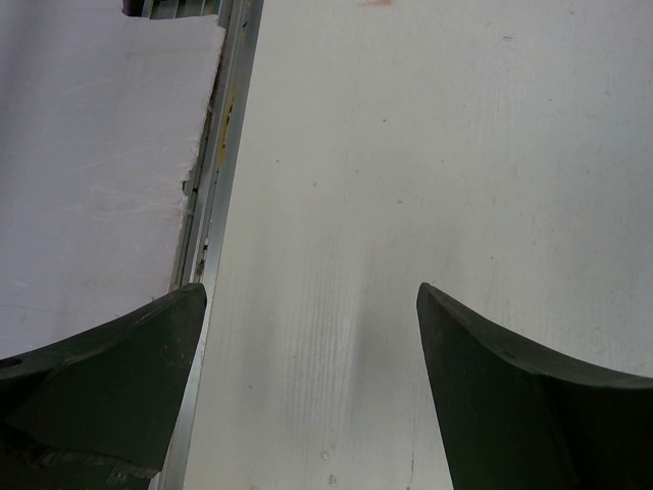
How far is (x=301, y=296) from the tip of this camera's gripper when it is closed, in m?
0.139

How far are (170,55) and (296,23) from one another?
122 millimetres

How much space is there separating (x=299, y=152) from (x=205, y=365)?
0.579 ft

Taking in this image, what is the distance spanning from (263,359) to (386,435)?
0.097 m

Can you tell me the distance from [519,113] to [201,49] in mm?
276

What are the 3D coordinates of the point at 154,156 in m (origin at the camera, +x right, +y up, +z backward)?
(-0.150, 0.082, -0.346)

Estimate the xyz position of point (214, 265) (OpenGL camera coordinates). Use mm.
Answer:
(-87, -12, -312)

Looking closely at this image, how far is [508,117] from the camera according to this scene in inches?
10.85

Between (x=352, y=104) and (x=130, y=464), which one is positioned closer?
(x=130, y=464)

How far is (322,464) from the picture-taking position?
0.850 feet

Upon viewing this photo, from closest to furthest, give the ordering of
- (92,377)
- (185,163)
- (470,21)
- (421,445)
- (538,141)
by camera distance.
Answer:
(92,377) → (421,445) → (538,141) → (470,21) → (185,163)

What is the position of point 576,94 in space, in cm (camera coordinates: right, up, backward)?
(16.9, 10.6, -26.7)

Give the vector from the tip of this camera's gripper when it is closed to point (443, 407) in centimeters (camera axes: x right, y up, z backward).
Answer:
(4.1, -3.0, 3.0)

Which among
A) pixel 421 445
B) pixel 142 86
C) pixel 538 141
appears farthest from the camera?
pixel 142 86

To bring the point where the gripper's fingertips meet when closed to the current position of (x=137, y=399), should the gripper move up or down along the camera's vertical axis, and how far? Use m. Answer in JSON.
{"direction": "down", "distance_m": 0.020}

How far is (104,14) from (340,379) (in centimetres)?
42.7

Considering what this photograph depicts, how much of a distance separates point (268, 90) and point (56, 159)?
0.720 ft

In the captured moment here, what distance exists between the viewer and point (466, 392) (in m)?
0.100

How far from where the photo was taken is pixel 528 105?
0.899ft

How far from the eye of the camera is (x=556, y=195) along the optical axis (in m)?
0.257

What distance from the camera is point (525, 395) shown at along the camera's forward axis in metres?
0.071

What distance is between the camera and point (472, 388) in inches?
3.79

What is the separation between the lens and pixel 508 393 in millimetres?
78

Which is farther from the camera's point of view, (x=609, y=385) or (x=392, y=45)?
(x=392, y=45)

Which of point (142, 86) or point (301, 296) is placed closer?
point (301, 296)

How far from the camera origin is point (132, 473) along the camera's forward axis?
96 millimetres

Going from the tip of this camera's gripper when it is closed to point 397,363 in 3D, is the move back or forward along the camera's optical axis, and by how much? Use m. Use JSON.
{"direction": "forward", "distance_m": 0.111}
